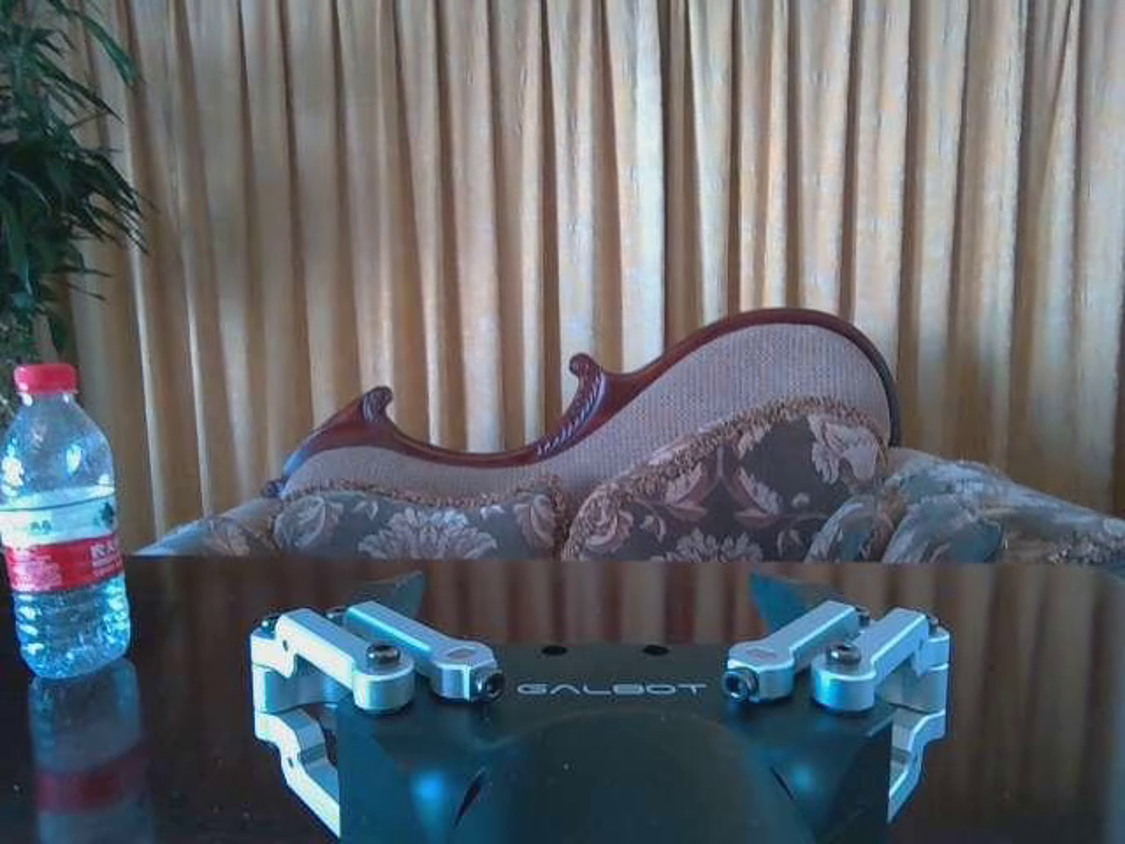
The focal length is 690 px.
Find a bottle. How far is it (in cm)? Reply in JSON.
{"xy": [62, 528], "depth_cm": 43.8}
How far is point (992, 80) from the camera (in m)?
2.14
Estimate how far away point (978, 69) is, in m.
2.14
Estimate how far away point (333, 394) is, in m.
2.44
